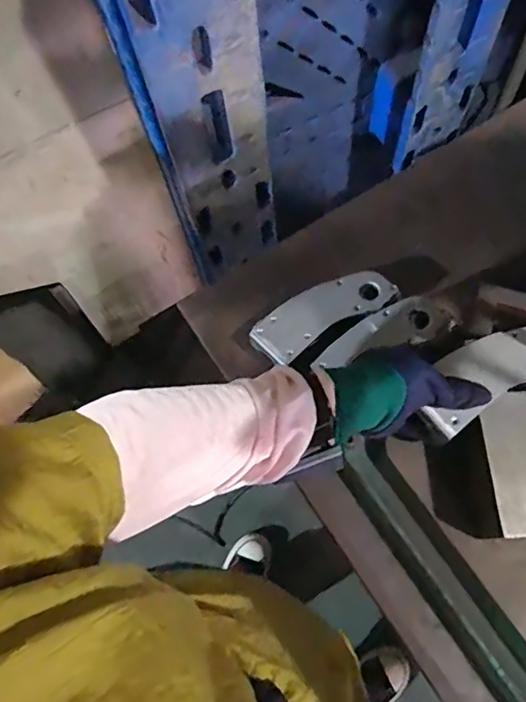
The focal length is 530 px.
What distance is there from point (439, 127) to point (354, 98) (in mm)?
170

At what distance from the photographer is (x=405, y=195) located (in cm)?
73.8

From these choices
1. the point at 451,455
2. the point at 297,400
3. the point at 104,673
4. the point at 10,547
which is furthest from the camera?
the point at 451,455

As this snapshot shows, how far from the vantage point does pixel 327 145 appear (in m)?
1.019

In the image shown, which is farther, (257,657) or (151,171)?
(151,171)

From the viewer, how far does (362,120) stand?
1.017 meters

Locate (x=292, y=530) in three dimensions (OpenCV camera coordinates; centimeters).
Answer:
(7.6, 42.3, 129.8)

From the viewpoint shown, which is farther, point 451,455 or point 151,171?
point 151,171

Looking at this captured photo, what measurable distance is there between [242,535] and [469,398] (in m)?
0.936

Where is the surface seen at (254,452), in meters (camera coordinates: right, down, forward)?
(-0.005, 0.077, 0.422)

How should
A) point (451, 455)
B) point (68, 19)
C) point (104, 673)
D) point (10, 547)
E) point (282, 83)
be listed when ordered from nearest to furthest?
point (104, 673) → point (10, 547) → point (451, 455) → point (68, 19) → point (282, 83)

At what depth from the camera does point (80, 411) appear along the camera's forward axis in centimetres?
36.6

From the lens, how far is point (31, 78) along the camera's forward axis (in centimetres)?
70.5

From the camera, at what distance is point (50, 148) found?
0.812 meters

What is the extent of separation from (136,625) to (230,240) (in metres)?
0.771

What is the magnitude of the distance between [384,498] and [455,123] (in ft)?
2.461

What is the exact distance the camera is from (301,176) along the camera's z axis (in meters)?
1.061

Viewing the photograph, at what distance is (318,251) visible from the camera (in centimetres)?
72.1

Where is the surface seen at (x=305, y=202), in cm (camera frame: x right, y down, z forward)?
(9.5, -32.7, 114.2)

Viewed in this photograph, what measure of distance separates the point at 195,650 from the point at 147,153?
81.4cm

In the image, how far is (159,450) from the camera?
372mm

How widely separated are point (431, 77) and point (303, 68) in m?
0.206
